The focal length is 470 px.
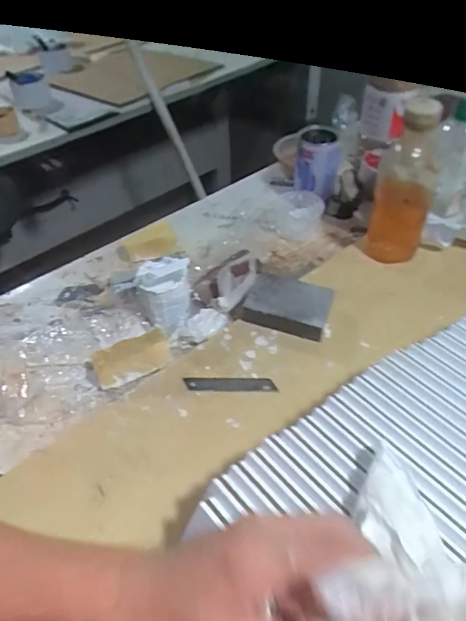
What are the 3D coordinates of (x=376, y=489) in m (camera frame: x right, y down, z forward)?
(0.100, 0.125, 0.329)

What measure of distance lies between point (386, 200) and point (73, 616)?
0.532 m

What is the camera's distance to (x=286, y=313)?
0.551m

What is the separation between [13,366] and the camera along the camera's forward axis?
551mm

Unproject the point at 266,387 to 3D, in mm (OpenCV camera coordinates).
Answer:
(36, 83, 508)

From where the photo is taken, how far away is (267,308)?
1.814 ft

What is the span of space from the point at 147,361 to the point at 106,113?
0.728 metres

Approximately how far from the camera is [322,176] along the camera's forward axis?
0.723m

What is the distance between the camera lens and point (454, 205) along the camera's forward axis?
2.303 ft

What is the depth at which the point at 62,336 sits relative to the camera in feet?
1.919

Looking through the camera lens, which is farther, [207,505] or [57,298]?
[57,298]

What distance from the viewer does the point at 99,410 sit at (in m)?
0.498

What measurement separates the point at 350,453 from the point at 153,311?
0.956ft

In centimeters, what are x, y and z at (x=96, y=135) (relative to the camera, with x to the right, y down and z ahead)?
(-30.4, -39.1, 104.9)

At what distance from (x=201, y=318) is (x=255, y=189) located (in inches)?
12.87

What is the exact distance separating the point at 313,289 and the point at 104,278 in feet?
0.945

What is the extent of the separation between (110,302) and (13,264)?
1.053m

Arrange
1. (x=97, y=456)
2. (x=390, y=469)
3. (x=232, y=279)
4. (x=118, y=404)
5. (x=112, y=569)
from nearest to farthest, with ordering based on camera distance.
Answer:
1. (x=112, y=569)
2. (x=390, y=469)
3. (x=97, y=456)
4. (x=118, y=404)
5. (x=232, y=279)

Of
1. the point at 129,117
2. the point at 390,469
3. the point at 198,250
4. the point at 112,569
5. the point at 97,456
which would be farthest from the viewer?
the point at 129,117

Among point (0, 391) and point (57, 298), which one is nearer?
point (0, 391)

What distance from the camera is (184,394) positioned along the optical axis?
1.664 ft

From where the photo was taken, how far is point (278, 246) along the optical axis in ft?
2.303

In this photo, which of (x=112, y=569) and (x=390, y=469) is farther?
(x=390, y=469)
